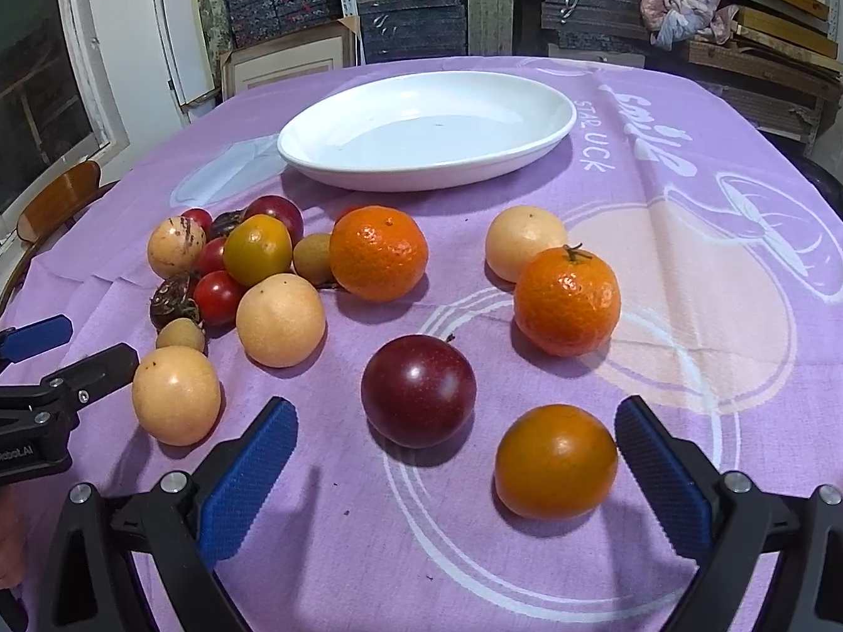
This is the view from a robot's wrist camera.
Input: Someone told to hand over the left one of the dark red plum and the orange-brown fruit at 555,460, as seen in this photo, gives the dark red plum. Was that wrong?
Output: no
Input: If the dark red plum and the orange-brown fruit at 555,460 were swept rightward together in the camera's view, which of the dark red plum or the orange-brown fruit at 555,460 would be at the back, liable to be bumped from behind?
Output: the dark red plum
